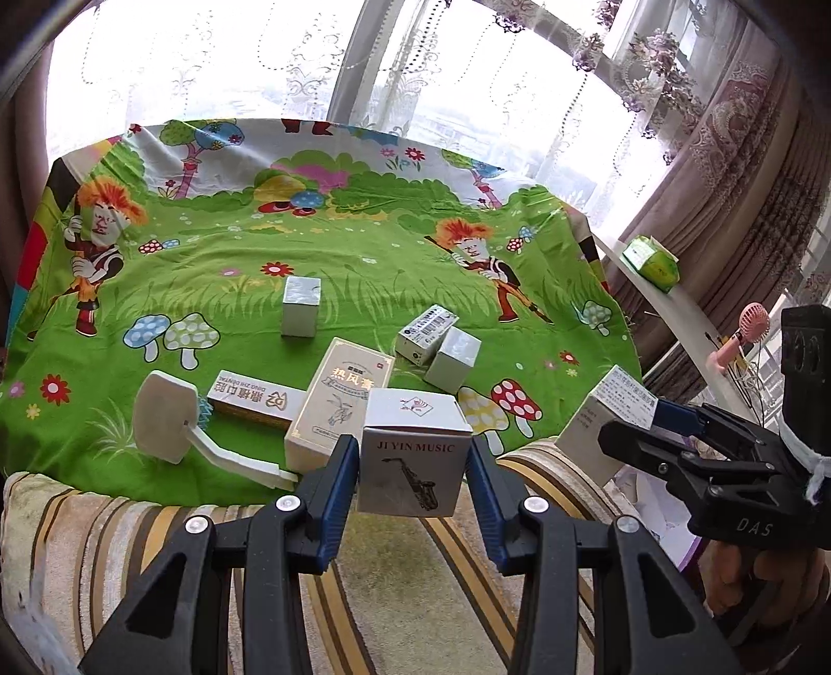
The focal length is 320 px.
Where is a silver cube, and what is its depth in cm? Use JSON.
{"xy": [300, 307], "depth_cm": 26.6}
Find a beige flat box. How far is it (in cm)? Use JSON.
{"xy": [338, 400], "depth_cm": 20.5}
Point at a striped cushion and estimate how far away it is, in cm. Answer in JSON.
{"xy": [416, 597], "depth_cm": 11.4}
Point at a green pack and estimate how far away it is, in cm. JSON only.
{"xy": [652, 257], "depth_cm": 54.6}
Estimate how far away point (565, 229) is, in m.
0.51
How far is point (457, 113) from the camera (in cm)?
55.6
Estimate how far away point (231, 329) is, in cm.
27.2
